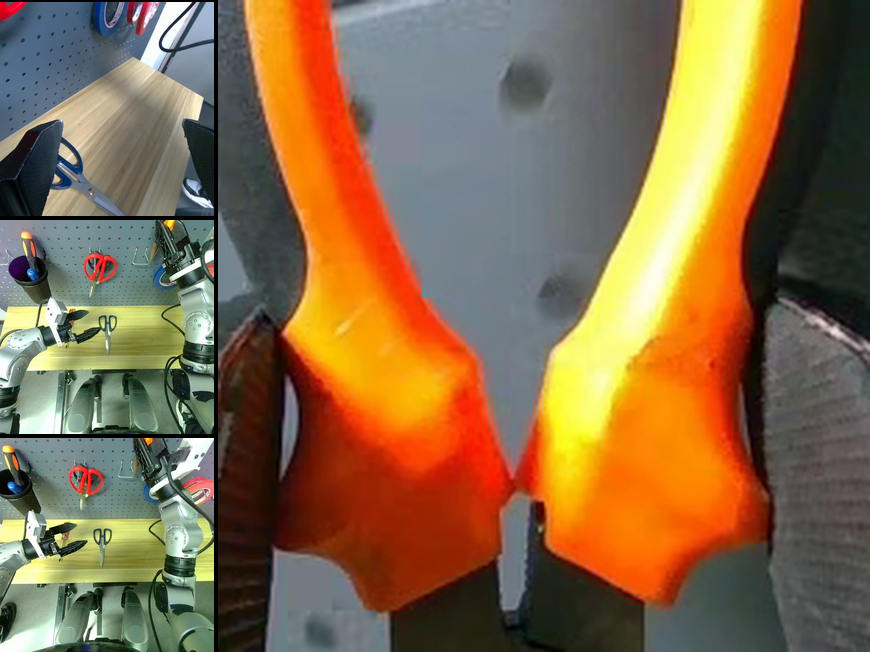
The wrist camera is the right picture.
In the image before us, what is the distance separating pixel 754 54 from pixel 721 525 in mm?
36

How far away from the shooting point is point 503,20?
129 mm

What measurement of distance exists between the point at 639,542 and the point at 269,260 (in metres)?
0.04

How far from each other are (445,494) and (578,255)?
0.05 meters

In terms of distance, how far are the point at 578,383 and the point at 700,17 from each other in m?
0.03

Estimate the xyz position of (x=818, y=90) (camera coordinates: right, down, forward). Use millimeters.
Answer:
(21, -18, 86)

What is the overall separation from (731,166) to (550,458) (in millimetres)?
26

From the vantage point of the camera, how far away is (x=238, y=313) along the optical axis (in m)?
0.08

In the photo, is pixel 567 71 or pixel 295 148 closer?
pixel 295 148

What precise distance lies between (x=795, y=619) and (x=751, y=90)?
0.04 metres

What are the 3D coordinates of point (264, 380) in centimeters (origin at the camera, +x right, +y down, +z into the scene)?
(-2.1, 0.4, 8.0)

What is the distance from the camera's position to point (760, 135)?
84 millimetres

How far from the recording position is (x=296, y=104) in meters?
0.08

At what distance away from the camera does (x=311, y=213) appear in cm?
7.8

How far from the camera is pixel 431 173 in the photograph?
0.452 feet

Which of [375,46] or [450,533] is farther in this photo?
[375,46]

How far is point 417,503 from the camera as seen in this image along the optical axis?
0.277 feet

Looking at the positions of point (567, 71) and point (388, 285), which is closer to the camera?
point (388, 285)

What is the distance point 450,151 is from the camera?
136 millimetres

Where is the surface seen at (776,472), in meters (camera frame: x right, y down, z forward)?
(0.018, 0.011, 0.090)

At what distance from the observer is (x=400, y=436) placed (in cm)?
8.3
